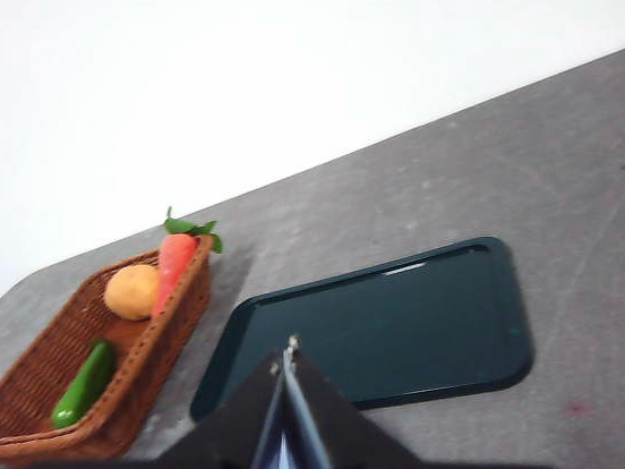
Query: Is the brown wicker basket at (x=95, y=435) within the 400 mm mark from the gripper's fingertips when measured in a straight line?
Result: Yes.
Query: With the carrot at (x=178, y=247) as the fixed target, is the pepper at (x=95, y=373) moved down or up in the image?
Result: up
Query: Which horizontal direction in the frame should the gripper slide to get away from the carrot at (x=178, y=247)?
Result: right
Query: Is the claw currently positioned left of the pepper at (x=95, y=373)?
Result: No.
